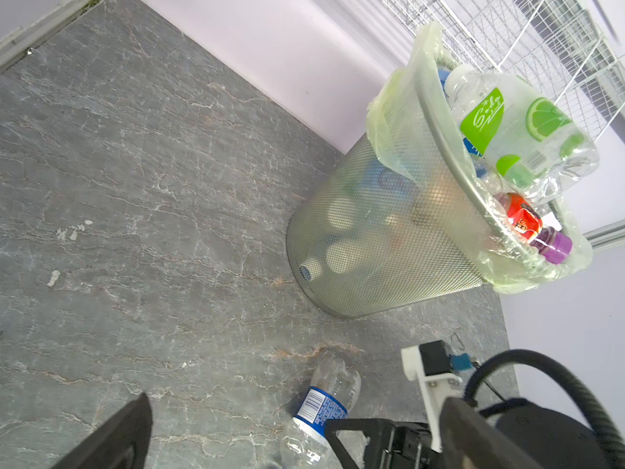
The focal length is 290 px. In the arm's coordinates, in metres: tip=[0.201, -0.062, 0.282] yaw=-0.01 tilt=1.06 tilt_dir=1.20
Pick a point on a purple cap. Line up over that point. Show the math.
Purple cap: at (553, 247)
Going straight down, the gripper lands at: (142, 419)
Offset right in the image: about 0.282 m
Offset up in the image: about 0.132 m
Image right, in the arm's axes = (cos(yaw), sin(yaw)) = (cos(-0.01), sin(-0.01)) = (1.000, -0.010)
Image up, in the arm's axes = (-sin(yaw), cos(yaw)) = (0.010, 1.000)
Move = offset right * image right + offset up * image up = 0.282 * (1.000, -0.010) + 0.132 * (0.010, 1.000) = (0.283, 0.129) m
New position = tip + move = (0.201, -0.062) + (0.283, 0.129) = (0.484, 0.067) m
Distance to move = sqrt(0.283^2 + 0.129^2) = 0.311 m
Lined up already (within 0.02 m)? 0.311 >= 0.02, so no
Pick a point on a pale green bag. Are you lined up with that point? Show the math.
Pale green bag: at (397, 101)
Going straight down, the gripper lands at: (142, 419)
Offset right in the image: about 0.134 m
Offset up in the image: about 0.257 m
Image right, in the arm's axes = (cos(yaw), sin(yaw)) = (cos(-0.01), sin(-0.01)) = (1.000, -0.010)
Image up, in the arm's axes = (-sin(yaw), cos(yaw)) = (0.010, 1.000)
Move = offset right * image right + offset up * image up = 0.134 * (1.000, -0.010) + 0.257 * (0.010, 1.000) = (0.137, 0.256) m
New position = tip + move = (0.201, -0.062) + (0.137, 0.256) = (0.338, 0.194) m
Distance to move = sqrt(0.137^2 + 0.256^2) = 0.290 m
Lined up (within 0.02 m)? 0.290 >= 0.02, so no
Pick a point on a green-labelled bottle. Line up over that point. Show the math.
Green-labelled bottle: at (512, 129)
Going straight down, the gripper lands at: (142, 419)
Offset right in the image: about 0.207 m
Offset up in the image: about 0.210 m
Image right, in the arm's axes = (cos(yaw), sin(yaw)) = (cos(-0.01), sin(-0.01)) = (1.000, -0.010)
Image up, in the arm's axes = (-sin(yaw), cos(yaw)) = (0.010, 1.000)
Move = offset right * image right + offset up * image up = 0.207 * (1.000, -0.010) + 0.210 * (0.010, 1.000) = (0.209, 0.208) m
New position = tip + move = (0.201, -0.062) + (0.209, 0.208) = (0.410, 0.146) m
Distance to move = sqrt(0.209^2 + 0.208^2) = 0.295 m
Lined up already (within 0.02 m)? 0.295 >= 0.02, so no
